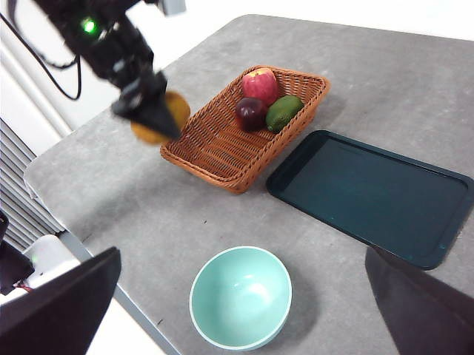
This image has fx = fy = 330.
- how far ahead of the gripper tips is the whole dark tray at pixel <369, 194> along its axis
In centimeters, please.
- That'd be 34.0 centimeters.
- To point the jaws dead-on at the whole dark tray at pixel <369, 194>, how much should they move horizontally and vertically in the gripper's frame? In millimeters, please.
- It's 184 millimeters right and 129 millimeters down in the gripper's frame.
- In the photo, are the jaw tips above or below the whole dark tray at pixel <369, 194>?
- In the photo, the jaw tips are below the whole dark tray at pixel <369, 194>.
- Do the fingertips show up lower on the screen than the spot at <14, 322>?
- No.
